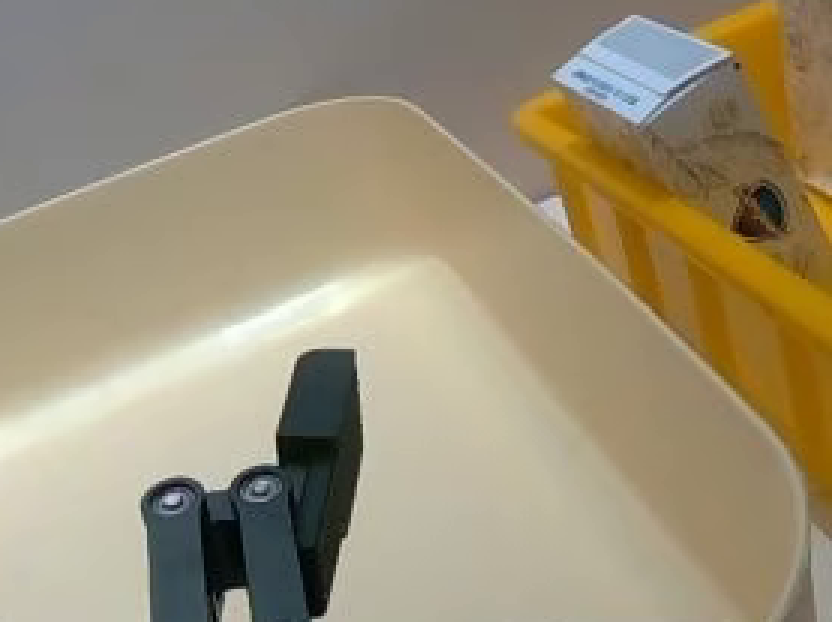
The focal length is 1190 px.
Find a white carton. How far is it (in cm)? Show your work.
Position in the image: (665, 97)
Edge pixels: (687, 203), (753, 99)
Apparent span = sqrt((753 - 687)^2 + (203 - 99)^2) = 123 px
Physical span ≈ 3.5 cm
Depth = focal length * physical span / apparent span = 1190 * 3.5 / 123 = 33.9 cm
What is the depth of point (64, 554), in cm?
38.3
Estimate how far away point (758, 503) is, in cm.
24.1
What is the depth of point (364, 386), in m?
0.424
